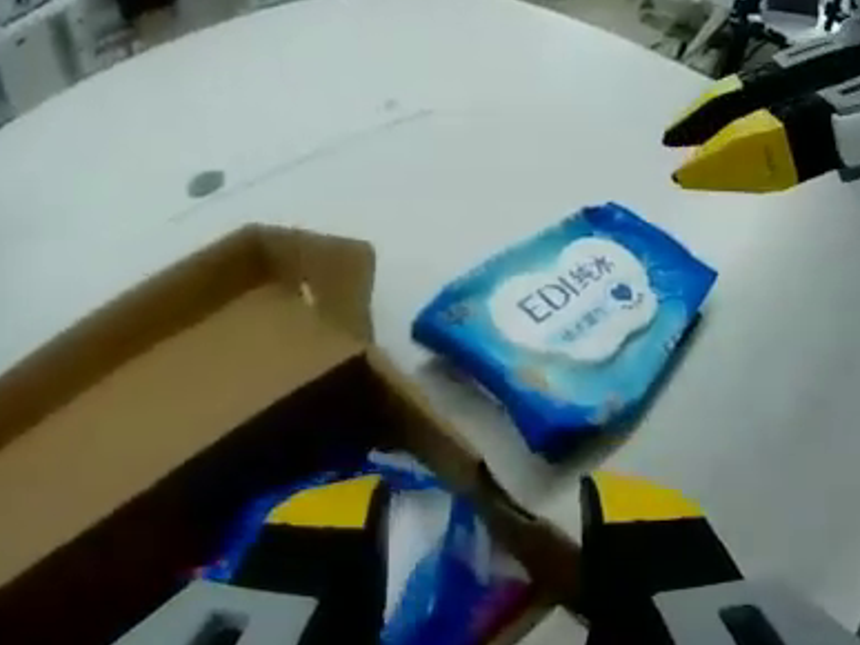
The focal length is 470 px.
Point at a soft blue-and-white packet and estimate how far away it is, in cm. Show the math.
Position in the image: (570, 325)
Endpoints: (506, 250), (654, 389)
Apparent size = sqrt((654 - 506)**2 + (389 - 250)**2) = 203 px
True size ~ 11.8 cm
Distance from the camera = focal length * true size / apparent size = 470 * 11.8 / 203 = 27.3 cm
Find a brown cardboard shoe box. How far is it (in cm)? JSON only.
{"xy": [190, 376], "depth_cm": 21.7}
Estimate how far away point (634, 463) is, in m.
0.23
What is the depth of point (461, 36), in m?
0.65
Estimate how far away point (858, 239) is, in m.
0.40
